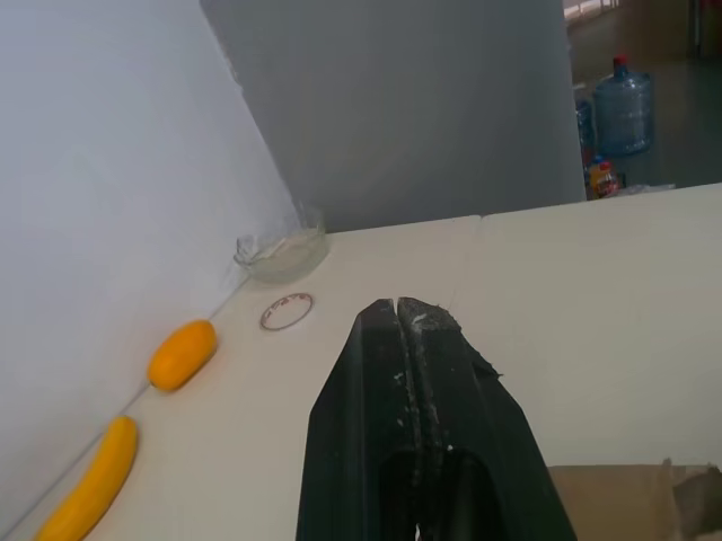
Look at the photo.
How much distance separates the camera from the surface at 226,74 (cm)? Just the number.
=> 81.6
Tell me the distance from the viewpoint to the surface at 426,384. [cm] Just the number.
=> 6.5
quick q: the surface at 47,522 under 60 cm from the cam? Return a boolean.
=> True
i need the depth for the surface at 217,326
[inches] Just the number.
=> 28.3
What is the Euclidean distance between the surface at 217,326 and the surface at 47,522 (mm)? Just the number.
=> 332
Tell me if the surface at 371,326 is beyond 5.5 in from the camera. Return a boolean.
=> False
